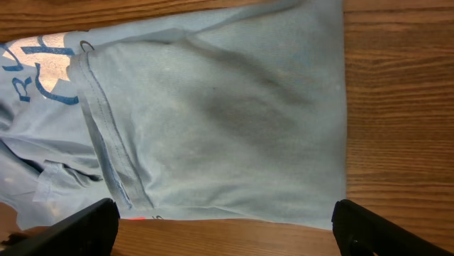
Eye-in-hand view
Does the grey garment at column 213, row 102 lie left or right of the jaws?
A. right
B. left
B
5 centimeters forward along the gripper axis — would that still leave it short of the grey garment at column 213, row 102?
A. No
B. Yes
B
